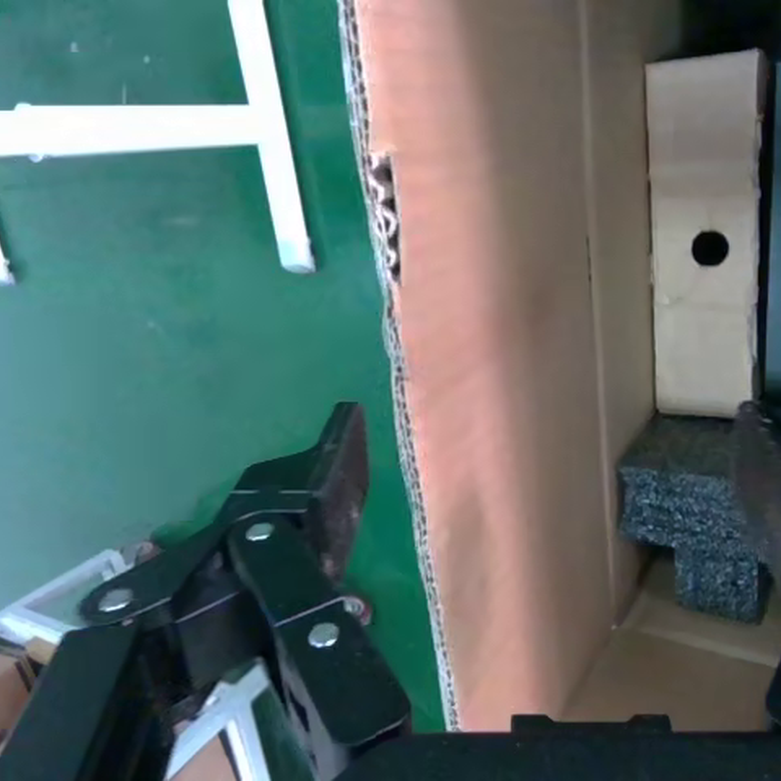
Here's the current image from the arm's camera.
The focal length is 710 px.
length estimate for the wooden board at column 706, row 93: 18 centimetres.
the wooden board at column 706, row 93 real width: 5 centimetres.
the wooden board at column 706, row 93 camera distance: 32 centimetres.
